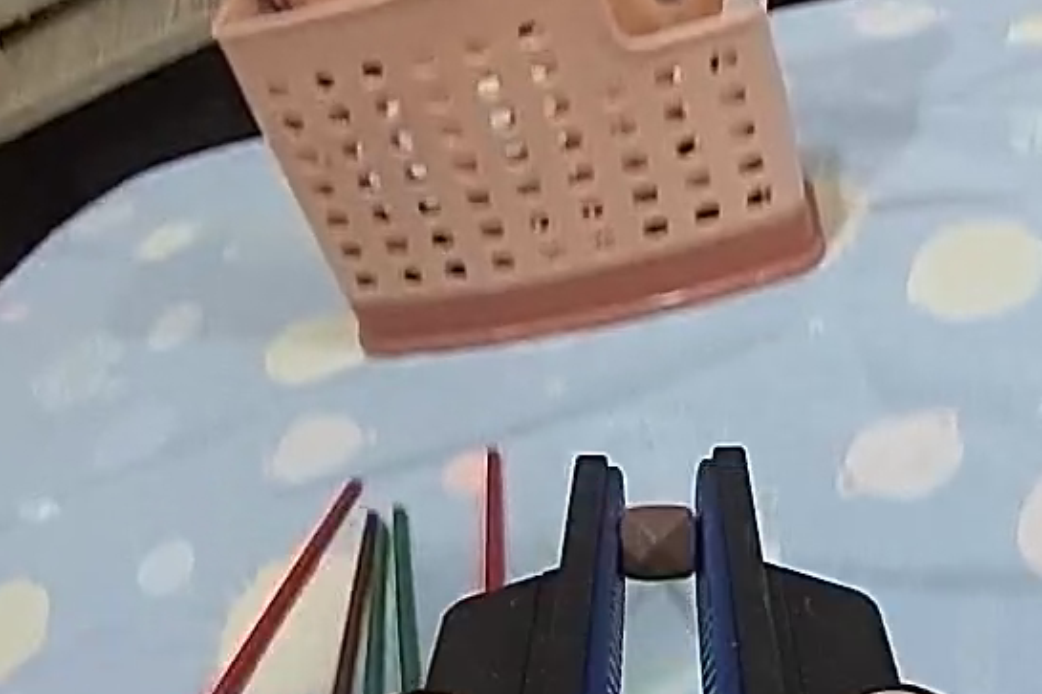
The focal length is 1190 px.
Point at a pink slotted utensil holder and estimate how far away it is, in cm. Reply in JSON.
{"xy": [513, 113], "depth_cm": 39.8}
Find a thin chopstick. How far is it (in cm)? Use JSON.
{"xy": [226, 691], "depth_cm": 33.0}
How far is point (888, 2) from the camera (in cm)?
59.4
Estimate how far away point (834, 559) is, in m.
0.321
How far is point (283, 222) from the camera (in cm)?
56.4
